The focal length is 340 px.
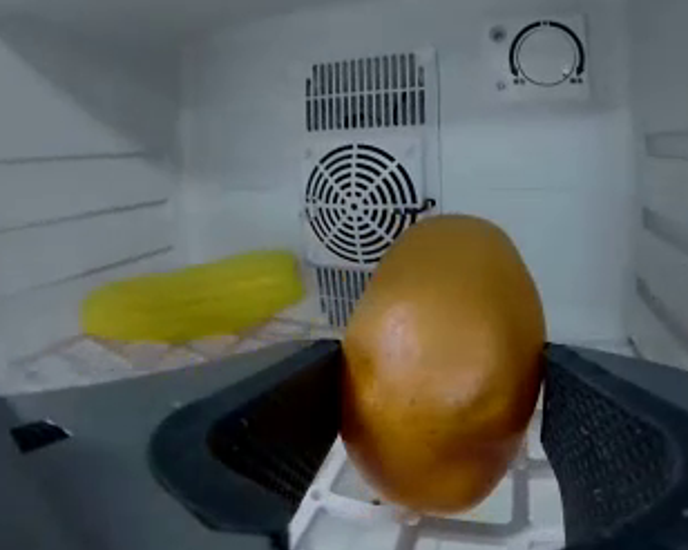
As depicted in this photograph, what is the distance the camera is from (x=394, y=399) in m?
0.09

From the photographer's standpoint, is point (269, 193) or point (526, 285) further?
point (269, 193)

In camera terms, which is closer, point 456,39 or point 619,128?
point 619,128

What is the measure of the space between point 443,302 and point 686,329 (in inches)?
4.26

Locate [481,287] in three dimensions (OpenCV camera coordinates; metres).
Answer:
(0.035, 0.004, 0.083)

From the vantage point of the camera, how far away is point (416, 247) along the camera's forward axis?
0.317ft

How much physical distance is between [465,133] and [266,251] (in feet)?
0.50

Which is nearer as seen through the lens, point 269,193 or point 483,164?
point 483,164

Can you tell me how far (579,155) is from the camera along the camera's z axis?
14.1 cm

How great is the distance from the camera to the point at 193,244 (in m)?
0.29

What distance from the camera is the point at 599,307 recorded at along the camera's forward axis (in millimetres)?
160

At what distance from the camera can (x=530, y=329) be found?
8.7 centimetres

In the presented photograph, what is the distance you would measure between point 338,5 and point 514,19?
10.6 centimetres

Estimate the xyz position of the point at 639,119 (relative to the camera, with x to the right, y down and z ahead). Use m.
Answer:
(0.144, -0.071, 0.112)

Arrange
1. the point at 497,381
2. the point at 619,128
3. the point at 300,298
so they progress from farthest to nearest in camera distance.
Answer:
the point at 300,298 → the point at 619,128 → the point at 497,381

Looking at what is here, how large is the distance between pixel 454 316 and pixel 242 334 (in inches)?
7.20

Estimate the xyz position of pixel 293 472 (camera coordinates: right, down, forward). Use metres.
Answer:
(-0.014, 0.048, 0.084)

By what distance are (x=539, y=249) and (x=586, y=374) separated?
121 millimetres

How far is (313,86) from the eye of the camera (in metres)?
0.20

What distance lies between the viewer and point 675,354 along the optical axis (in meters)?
0.10

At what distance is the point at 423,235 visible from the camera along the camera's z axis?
98 millimetres

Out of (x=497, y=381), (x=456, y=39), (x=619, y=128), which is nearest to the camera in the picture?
(x=497, y=381)

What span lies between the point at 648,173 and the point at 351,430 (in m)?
0.17
